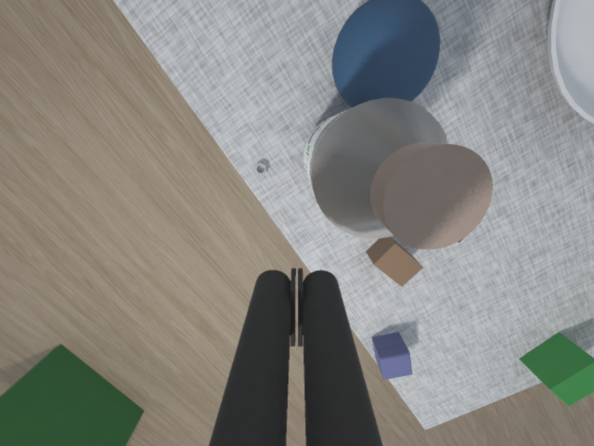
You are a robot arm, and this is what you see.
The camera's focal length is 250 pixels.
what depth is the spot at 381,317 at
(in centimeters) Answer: 27.7 centimeters from the camera.
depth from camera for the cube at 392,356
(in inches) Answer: Roughly 10.1 inches from the viewpoint.
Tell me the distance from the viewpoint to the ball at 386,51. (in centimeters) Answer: It's 13.7 centimeters away.
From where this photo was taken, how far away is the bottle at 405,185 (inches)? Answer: 2.7 inches from the camera.
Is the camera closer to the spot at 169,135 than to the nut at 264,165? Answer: no
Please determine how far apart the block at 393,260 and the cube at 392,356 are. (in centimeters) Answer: Best guess: 10.8 centimeters.
